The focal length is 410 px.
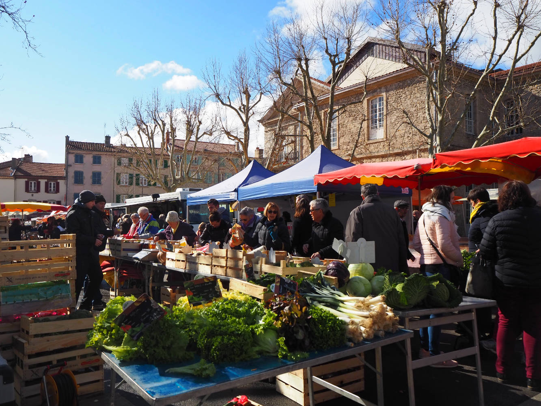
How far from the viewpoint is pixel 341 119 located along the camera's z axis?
22.5 meters

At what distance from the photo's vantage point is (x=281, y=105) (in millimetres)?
19969

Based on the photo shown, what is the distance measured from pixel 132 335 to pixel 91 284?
4.79 metres

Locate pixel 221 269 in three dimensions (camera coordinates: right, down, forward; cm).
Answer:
(-54, 73, 449)

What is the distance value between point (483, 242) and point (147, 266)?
16.5ft

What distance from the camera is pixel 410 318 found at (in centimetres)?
398

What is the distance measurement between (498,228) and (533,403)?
1.45m

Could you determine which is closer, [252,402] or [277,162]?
[252,402]

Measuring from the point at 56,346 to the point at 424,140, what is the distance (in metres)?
17.6

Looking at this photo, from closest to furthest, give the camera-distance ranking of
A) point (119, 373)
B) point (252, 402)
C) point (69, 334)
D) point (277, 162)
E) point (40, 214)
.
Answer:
point (119, 373) < point (252, 402) < point (69, 334) < point (277, 162) < point (40, 214)

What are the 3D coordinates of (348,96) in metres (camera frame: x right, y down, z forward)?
(4.23, -5.78, 22.16)

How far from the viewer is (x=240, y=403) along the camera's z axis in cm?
265

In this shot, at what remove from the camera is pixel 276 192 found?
356 inches

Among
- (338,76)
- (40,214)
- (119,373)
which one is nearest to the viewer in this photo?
(119,373)

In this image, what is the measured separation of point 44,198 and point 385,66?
4697 centimetres

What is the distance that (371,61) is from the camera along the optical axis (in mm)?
22562

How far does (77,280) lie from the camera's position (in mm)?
6223

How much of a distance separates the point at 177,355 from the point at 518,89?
63.2ft

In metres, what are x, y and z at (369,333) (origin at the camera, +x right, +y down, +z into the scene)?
(0.58, 0.77, 2.40)

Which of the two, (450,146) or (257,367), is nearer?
(257,367)

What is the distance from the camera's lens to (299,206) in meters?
5.59

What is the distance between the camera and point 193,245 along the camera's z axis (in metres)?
7.28

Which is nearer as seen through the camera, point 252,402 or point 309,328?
point 309,328
